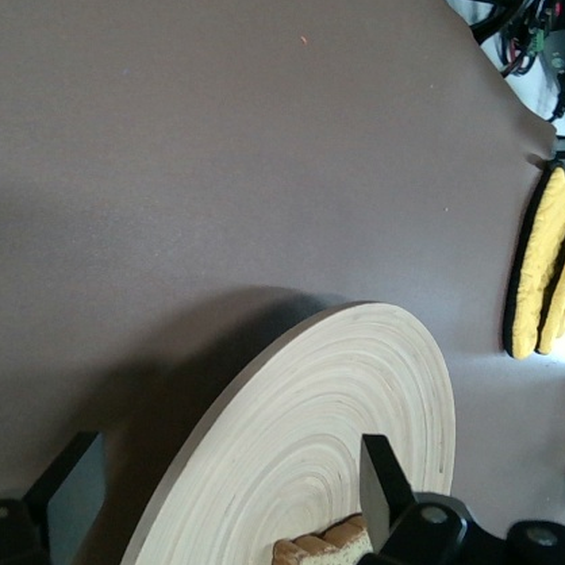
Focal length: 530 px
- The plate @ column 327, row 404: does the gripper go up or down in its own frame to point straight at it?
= down
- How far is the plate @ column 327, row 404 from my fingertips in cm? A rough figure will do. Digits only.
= 16
